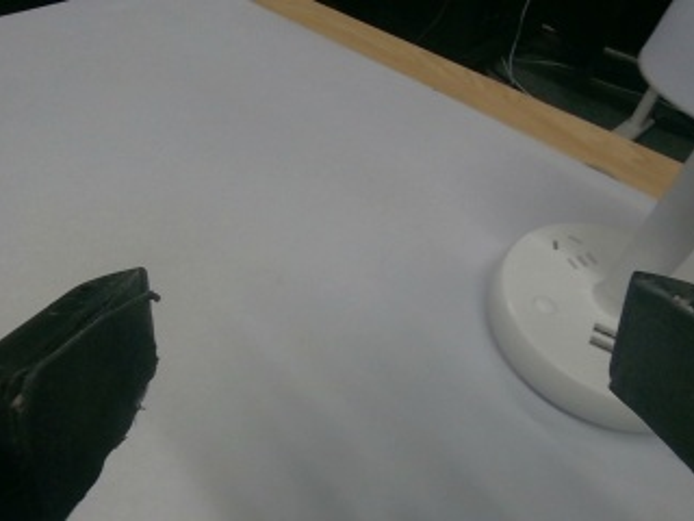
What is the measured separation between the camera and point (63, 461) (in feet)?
0.201

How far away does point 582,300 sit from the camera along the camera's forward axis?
23.8 centimetres

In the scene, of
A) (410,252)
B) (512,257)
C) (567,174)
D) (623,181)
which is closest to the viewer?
(512,257)

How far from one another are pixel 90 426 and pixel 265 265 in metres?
0.214

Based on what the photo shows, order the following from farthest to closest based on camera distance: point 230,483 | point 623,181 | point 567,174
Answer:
point 623,181 → point 567,174 → point 230,483

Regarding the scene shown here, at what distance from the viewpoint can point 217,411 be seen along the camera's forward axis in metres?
0.218

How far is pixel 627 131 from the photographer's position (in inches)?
58.70

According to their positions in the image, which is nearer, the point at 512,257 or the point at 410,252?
the point at 512,257

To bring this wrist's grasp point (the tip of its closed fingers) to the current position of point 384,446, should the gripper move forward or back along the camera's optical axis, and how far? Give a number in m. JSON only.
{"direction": "forward", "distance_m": 0.100}

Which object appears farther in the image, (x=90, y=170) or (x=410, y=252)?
(x=90, y=170)

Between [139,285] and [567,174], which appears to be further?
[567,174]

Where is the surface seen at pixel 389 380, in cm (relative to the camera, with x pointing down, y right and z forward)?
(6.0, 2.1, 23.5)

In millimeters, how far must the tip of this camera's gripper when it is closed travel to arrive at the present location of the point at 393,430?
127

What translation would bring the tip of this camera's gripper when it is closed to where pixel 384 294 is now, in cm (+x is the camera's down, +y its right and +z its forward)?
(1.1, 1.6, 15.8)

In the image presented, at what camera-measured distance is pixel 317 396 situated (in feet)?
0.743

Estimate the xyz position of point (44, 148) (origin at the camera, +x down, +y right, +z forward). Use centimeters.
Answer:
(-8.3, -22.4, 33.9)

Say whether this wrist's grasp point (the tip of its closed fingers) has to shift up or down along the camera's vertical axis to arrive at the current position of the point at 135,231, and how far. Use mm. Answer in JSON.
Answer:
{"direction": "up", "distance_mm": 27}

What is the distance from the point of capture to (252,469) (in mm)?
202

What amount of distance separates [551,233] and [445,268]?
62 mm

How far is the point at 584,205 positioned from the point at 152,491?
12.44 inches

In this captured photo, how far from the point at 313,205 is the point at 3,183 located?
213 mm

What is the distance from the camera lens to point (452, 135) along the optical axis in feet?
1.254

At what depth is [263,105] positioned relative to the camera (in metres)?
0.396

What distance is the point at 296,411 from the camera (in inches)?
8.69

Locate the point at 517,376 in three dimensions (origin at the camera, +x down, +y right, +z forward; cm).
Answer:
(5.9, 8.6, 24.1)

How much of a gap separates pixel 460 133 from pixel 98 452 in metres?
0.365

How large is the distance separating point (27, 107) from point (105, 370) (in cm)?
40.2
